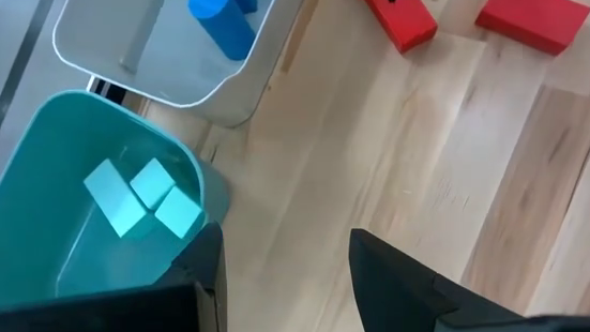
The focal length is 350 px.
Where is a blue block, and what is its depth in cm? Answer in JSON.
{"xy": [179, 213], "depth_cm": 25.7}
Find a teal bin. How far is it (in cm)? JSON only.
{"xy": [45, 251], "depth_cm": 29.1}
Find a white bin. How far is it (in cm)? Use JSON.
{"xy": [183, 74], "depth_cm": 30.1}
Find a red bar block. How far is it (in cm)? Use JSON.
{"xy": [405, 17], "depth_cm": 25.2}
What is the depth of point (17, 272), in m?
0.277
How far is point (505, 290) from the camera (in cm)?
23.0
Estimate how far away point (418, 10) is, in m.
0.250
